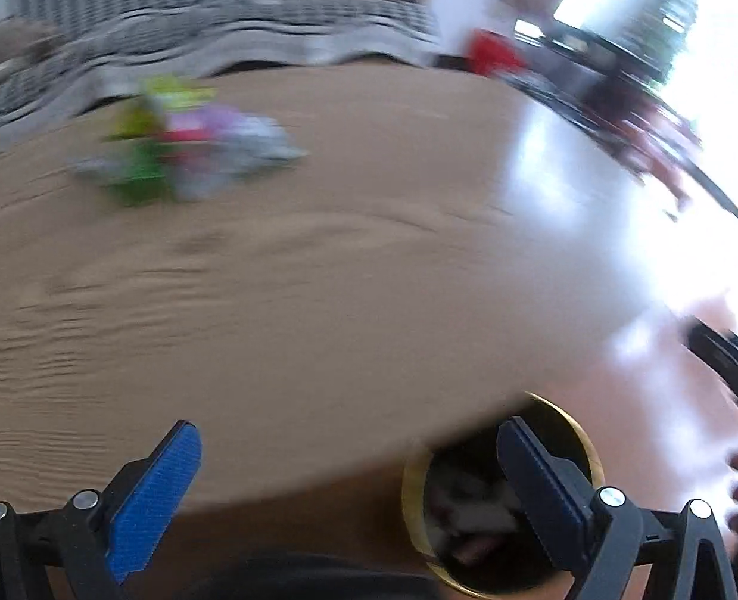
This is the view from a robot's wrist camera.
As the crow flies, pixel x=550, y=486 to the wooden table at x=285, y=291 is 186 mm.
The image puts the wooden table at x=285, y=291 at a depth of 224 mm.
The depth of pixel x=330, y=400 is 185 mm.
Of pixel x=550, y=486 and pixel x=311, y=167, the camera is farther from pixel x=311, y=167.
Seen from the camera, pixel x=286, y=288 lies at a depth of 225 mm.
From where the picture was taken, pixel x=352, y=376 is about 195 mm away.
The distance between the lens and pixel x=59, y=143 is 328 mm.
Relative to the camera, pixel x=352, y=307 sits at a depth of 223 mm.
